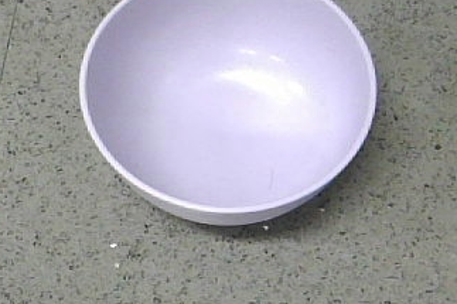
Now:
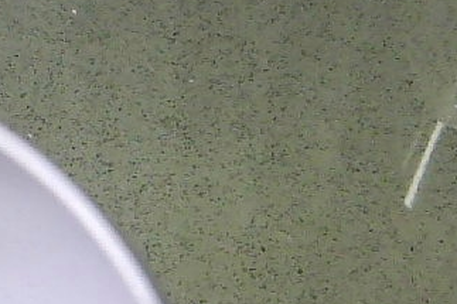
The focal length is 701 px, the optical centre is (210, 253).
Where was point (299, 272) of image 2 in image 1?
[436, 147]
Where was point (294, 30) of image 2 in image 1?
out of view
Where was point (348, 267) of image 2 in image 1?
out of view
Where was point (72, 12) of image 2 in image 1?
out of view
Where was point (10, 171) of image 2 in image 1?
moved
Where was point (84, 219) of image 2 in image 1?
moved
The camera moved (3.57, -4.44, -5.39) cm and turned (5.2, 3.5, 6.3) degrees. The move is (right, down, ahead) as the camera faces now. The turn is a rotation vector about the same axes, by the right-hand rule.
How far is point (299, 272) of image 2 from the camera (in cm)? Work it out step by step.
In image 1: (436, 147)
Lens distortion: small
Corrected for the turn = (436, 147) rotated by (-5.2, -3.5, -6.3) degrees = (378, 191)
Disparity in y = 191 − 272 = -81 px
Pixels from centre = 191 − 253 = -62 px
Depth = (focal length × move down − pixels from centre × move ahead) / disparity = (701 × (-4.44) − (-62) × (-5.39)) / (-81) = (-3112.44 − 334.18) / (-81) = -3446.62 / (-81) = 42.6 cm
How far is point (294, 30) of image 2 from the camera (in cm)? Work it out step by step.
In image 1: out of view, so can't triangulate
Estimated depth ≈ 53.0 cm
